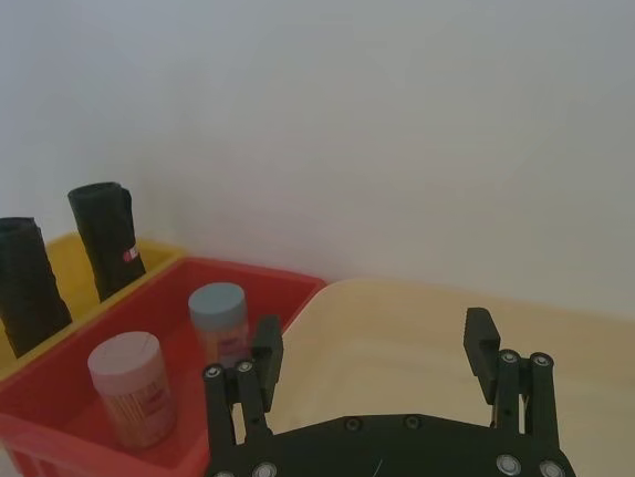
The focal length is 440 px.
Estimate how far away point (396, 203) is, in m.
0.413
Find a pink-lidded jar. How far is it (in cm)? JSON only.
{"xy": [126, 365], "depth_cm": 31.4}
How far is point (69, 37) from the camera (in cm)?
45.8
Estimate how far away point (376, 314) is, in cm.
44.0
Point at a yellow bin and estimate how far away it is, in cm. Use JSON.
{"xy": [72, 270], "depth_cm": 51.0}
